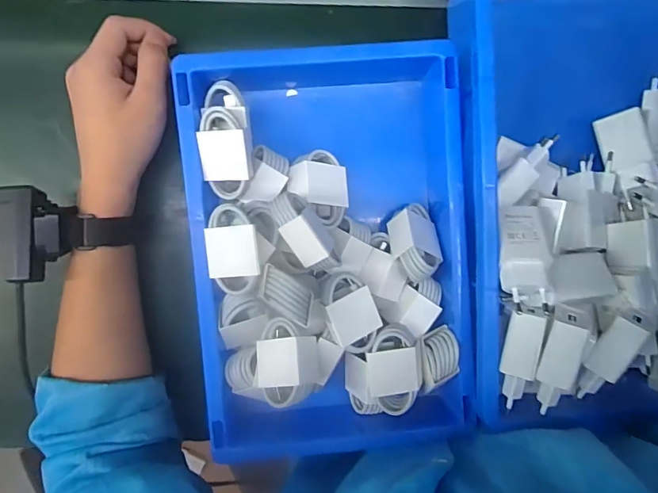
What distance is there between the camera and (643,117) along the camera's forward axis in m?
0.387

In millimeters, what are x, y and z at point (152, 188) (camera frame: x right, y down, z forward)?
(-156, -52, 394)

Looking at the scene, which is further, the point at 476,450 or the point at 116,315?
the point at 116,315

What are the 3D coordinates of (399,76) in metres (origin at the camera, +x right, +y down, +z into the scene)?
(0.060, -0.144, 0.378)

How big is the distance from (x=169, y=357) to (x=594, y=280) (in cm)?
36.2

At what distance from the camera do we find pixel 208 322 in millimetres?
338

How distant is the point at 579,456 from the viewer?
26.6cm

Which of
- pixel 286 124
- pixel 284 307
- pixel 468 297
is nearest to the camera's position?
pixel 284 307

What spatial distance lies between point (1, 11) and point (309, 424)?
42.9 centimetres

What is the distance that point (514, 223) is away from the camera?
12.87 inches

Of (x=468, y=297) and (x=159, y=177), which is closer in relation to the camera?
(x=468, y=297)

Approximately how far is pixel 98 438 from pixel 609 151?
47.2 cm

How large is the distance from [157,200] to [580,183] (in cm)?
36.4

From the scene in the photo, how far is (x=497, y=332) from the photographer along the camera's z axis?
0.320 meters

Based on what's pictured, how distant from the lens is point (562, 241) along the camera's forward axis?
0.374 metres

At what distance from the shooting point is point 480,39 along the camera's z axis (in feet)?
1.002

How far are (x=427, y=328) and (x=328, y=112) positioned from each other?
0.661 feet

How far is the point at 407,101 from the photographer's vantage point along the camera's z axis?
382 mm

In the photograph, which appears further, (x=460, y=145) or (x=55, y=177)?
(x=55, y=177)

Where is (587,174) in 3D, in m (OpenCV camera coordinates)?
(0.213, -0.059, 0.367)

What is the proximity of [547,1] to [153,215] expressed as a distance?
0.405 m

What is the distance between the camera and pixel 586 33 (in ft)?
1.316

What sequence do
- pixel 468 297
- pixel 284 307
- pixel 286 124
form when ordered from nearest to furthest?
pixel 284 307 → pixel 468 297 → pixel 286 124
